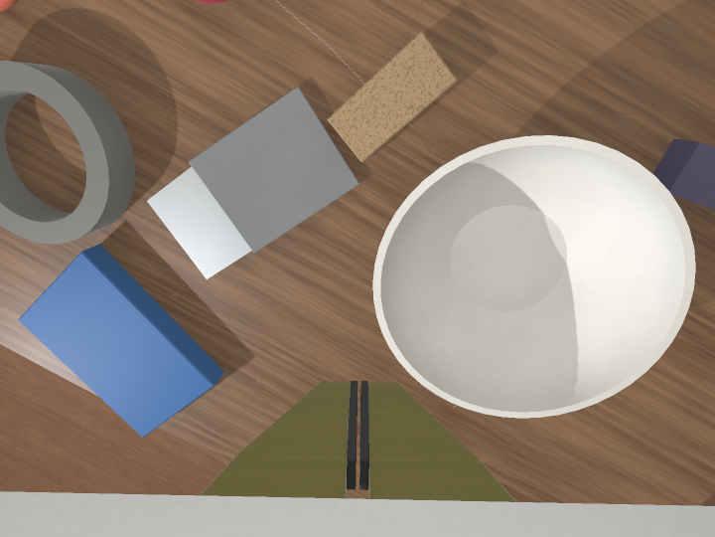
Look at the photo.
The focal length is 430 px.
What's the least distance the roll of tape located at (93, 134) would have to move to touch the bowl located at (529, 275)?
approximately 16.4 cm

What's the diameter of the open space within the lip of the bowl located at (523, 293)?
approximately 13.5 cm

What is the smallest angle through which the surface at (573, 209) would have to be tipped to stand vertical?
approximately 52°

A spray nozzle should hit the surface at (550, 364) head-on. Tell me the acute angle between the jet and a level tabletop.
approximately 37°

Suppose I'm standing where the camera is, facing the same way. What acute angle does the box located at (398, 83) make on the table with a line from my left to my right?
approximately 40°

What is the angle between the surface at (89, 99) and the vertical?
approximately 0°

